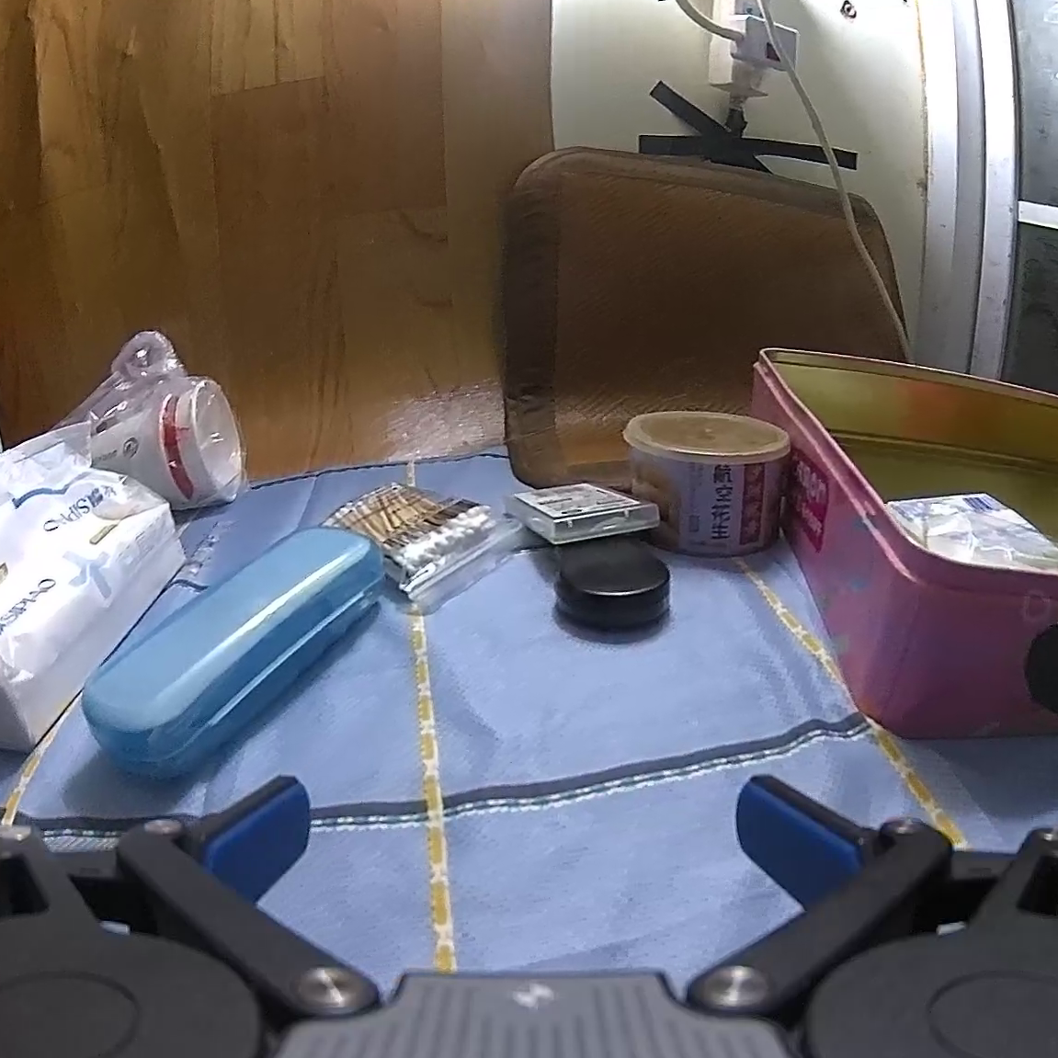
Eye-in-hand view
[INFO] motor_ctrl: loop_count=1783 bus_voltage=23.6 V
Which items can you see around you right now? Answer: I can see a pack of tissues, a bagged cup, a blue case, cotton swabs, a small clear case, a round black object, a round tub with a lid and an open pink tin.
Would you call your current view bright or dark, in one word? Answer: Bright
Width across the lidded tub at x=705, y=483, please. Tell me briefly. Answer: Looks like 7.5 cm.
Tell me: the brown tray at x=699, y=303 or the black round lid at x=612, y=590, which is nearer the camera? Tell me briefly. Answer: the black round lid
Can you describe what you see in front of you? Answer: My gripper is facing a blue cloth-covered surface with various small household items on it, in front of a wood-patterned panel and a brown padded object.
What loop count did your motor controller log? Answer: The logged loop count is 1783.
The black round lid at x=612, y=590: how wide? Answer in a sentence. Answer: I'd estimate 4.7 cm.
